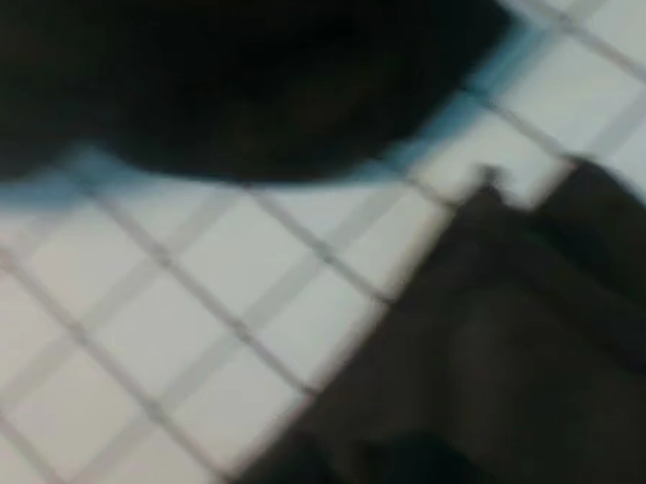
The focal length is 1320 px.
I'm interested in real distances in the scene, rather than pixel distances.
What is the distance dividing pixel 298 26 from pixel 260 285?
0.299 feet

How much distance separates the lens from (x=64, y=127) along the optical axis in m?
0.492

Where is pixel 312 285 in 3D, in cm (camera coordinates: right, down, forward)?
(-0.4, 1.5, 46.4)

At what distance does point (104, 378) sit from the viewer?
1.569 ft

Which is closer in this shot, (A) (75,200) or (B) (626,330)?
(B) (626,330)

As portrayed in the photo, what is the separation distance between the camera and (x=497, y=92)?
462mm

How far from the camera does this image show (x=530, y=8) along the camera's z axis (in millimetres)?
469

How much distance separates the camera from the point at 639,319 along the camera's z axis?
0.402 meters

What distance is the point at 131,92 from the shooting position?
474mm

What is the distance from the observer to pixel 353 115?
0.473 metres

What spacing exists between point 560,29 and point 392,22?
5.9cm

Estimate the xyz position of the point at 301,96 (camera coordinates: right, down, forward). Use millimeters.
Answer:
(-8, -52, 479)

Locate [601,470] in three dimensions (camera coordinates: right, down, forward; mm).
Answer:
(84, 69, 394)

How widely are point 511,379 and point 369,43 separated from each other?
13.3cm

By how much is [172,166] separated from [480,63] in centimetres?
12.2

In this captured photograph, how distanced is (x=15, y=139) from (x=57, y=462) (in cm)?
11.9

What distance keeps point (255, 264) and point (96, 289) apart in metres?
0.063

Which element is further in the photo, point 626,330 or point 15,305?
point 15,305

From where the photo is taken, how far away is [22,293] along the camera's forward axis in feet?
1.660

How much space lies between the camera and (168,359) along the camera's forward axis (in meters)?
0.472
